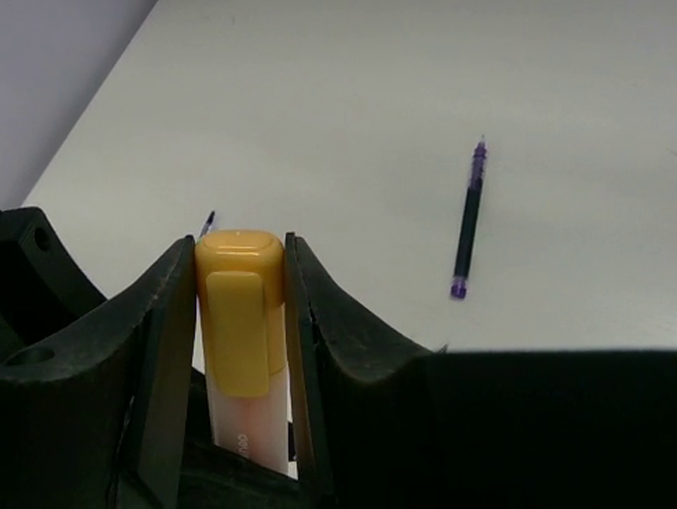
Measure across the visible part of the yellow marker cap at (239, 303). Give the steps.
True size ≈ 4.5 cm
Endpoints: (239, 230), (241, 396)
Size in the image = √((241 - 239)² + (396 - 230)²) = 166 px
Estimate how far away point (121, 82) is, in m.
0.70
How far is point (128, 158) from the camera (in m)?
0.61
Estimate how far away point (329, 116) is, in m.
0.48
